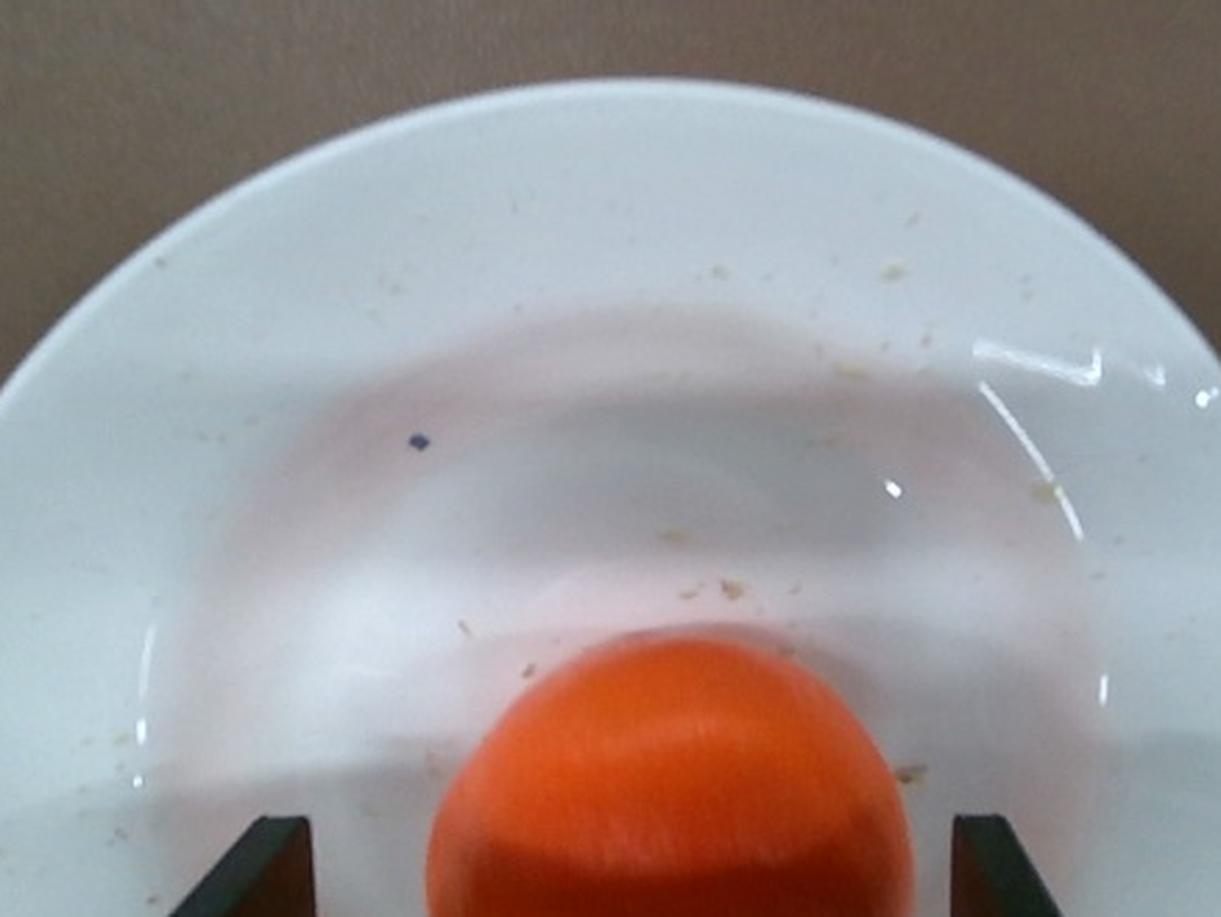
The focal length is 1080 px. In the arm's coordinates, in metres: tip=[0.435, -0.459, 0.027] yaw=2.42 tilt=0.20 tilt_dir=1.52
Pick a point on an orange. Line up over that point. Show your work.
Orange: pixel (676, 868)
Spot straight below the gripper: (635, 837)
Offset right in the image ≈ 0.004 m
Offset up in the image ≈ 0.011 m, ignoring height (the point only appears below the landing spot because of the viewpoint)
Image right, in the arm's axes = (cos(yaw), sin(yaw)) = (cos(2.42), sin(2.42)) = (-0.751, 0.661)
Image up, in the arm's axes = (-sin(yaw), cos(yaw)) = (-0.661, -0.751)
Move = offset right × image right + offset up × image up = 0.004 × (-0.751, 0.661) + 0.011 × (-0.661, -0.751) = (-0.010, -0.006) m
Goal = tip + move = (0.435, -0.459) + (-0.010, -0.006) = (0.425, -0.465) m
Length of the move = √((-0.010)² + (-0.006)²) = 0.012 m
Lined up to begin with (within 0.02 m)? 0.012 < 0.02, so yes
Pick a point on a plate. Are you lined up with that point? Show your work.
Plate: pixel (586, 307)
Spot straight below the gripper: (635, 837)
Offset right in the image ≈ -0.004 m
Offset up in the image ≈ 0.078 m
Image right, in the arm's axes = (cos(yaw), sin(yaw)) = (cos(2.42), sin(2.42)) = (-0.751, 0.661)
Image up, in the arm's axes = (-sin(yaw), cos(yaw)) = (-0.661, -0.751)
Move = offset right × image right + offset up × image up = -0.004 × (-0.751, 0.661) + 0.078 × (-0.661, -0.751) = (-0.049, -0.061) m
Goal = tip + move = (0.435, -0.459) + (-0.049, -0.061) = (0.386, -0.520) m
Length of the move = √((-0.049)² + (-0.061)²) = 0.078 m
Lined up (within 0.02 m)? 0.078 ≥ 0.02, so no
